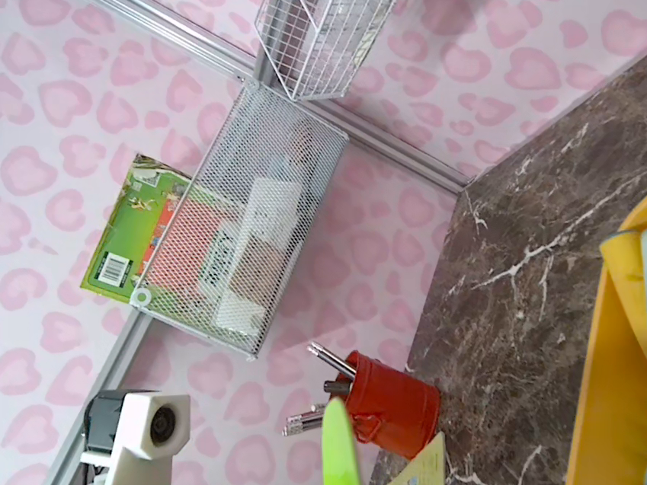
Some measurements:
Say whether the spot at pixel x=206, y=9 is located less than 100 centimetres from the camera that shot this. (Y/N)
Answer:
Y.
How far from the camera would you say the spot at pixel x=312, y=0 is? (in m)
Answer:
0.628 metres.
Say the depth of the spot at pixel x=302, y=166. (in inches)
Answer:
30.0 inches.
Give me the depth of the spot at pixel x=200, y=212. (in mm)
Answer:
731 millimetres.
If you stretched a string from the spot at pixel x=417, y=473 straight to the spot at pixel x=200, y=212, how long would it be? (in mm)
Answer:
428 millimetres.
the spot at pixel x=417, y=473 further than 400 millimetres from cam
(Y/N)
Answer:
Y.
